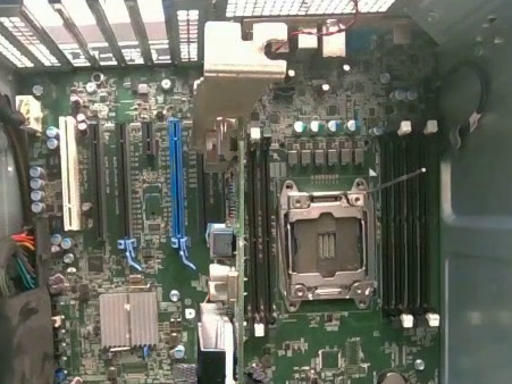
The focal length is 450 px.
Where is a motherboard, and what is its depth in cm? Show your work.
Position in the image: (333, 202)
Edge pixels: (49, 238), (438, 221)
Span in pixels = √((438 - 49)² + (238 - 221)²) = 389 px
Real span ≈ 30.6 cm
Distance = focal length · real span / span in pixels = 450 · 30.6 / 389 = 35.4 cm
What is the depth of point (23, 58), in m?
0.316
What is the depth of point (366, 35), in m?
0.338
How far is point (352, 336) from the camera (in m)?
0.357
